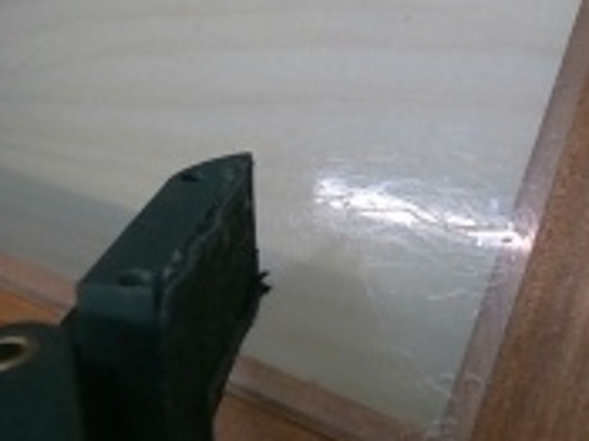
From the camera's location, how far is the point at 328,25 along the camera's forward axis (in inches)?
6.70

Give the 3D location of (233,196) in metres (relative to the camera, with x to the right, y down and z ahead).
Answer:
(-0.007, -0.003, 0.089)

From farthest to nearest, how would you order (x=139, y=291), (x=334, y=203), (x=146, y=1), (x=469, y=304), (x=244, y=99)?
(x=146, y=1), (x=244, y=99), (x=334, y=203), (x=469, y=304), (x=139, y=291)

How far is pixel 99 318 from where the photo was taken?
70 mm

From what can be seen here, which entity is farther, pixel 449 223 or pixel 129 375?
pixel 449 223

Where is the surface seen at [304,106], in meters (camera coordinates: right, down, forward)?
(0.003, -0.026, 0.168)

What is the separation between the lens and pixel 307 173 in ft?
0.537

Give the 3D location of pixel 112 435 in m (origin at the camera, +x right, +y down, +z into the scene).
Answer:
(-0.016, 0.020, 0.074)

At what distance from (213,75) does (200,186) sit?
0.100 m

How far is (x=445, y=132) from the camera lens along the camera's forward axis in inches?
5.80

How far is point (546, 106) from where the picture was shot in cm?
13.6

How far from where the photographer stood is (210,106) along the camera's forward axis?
0.603 ft

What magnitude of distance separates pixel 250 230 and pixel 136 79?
11.8cm

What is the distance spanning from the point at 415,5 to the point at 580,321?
4.00 inches

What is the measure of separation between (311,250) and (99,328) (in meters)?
0.091

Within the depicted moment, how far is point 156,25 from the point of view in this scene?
0.660ft

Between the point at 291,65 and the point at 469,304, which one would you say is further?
the point at 291,65

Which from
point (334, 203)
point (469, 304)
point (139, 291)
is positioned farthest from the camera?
point (334, 203)

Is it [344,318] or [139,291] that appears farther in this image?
[344,318]

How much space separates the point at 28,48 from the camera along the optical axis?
22.8cm

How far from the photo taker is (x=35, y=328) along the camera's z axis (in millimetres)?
72

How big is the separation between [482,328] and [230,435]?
0.148ft

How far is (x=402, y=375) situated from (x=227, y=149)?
0.226 feet
